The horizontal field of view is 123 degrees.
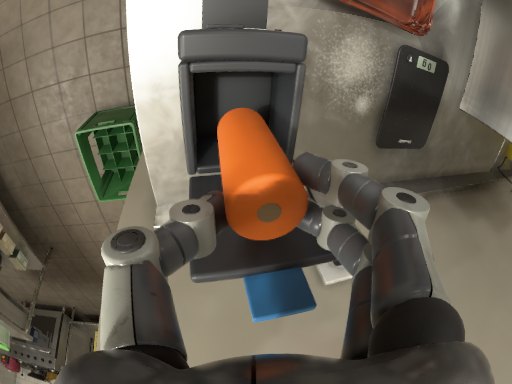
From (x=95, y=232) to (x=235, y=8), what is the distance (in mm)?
1804

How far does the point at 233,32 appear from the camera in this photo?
199 mm

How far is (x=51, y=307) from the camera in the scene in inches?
81.77

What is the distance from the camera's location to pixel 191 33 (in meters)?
0.191

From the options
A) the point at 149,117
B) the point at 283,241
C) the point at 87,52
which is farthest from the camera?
the point at 87,52

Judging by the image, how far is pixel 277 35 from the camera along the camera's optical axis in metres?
0.209

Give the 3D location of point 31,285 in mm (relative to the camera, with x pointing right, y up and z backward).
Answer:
(-2639, -1099, -1741)

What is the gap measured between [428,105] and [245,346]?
0.558 m

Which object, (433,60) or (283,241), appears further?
(433,60)

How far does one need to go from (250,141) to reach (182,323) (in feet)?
0.852

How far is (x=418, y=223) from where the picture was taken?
0.072 metres

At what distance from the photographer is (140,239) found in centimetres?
9.7

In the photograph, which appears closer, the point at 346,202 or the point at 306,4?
the point at 346,202

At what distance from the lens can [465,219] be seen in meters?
0.454

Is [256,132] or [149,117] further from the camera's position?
[149,117]

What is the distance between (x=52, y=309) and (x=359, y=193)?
12.543 feet

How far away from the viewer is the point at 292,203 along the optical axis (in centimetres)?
12.8

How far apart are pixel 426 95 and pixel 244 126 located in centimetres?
44.6

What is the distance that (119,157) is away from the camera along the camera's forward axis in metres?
1.153

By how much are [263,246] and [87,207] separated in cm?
163.5

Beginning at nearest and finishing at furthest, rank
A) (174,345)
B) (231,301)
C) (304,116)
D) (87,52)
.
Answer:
(174,345), (231,301), (304,116), (87,52)

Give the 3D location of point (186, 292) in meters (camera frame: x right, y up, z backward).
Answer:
(-0.100, -0.145, -0.311)

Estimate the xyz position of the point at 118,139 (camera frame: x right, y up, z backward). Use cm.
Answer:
(-75.1, 28.7, -112.7)
